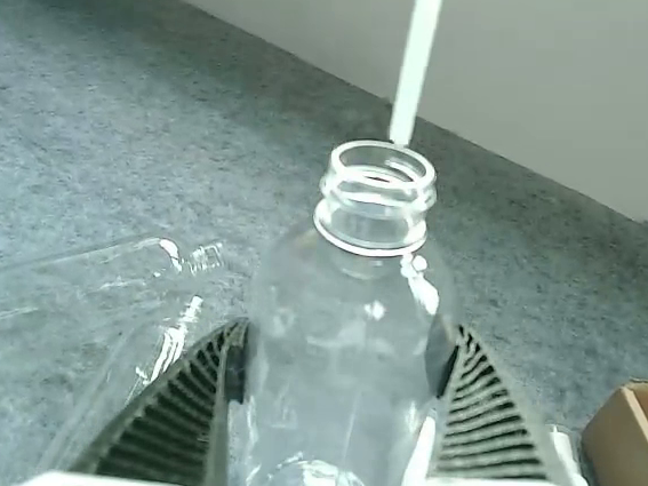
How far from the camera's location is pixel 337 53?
529 mm

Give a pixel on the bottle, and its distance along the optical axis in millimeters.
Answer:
(368, 301), 102 millimeters

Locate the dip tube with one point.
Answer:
(418,49)

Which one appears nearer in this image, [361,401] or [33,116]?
[361,401]

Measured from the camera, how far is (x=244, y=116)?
0.424 m

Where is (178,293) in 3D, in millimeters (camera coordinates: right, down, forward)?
(-75, 26, 270)

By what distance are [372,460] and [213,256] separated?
0.638ft

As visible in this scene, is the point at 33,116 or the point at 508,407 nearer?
the point at 508,407

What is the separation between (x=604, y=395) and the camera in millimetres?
280

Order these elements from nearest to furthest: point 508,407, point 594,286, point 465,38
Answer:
point 508,407, point 594,286, point 465,38

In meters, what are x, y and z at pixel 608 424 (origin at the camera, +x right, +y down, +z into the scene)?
(0.127, 0.081, 0.231)

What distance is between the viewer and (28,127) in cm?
34.9

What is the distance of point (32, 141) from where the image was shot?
0.339 m

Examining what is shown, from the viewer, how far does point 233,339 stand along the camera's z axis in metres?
0.119

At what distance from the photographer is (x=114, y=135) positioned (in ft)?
1.193

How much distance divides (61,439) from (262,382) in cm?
13.2

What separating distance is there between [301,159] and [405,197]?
0.308 m

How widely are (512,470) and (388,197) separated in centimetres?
4.9

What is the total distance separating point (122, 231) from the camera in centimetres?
29.5
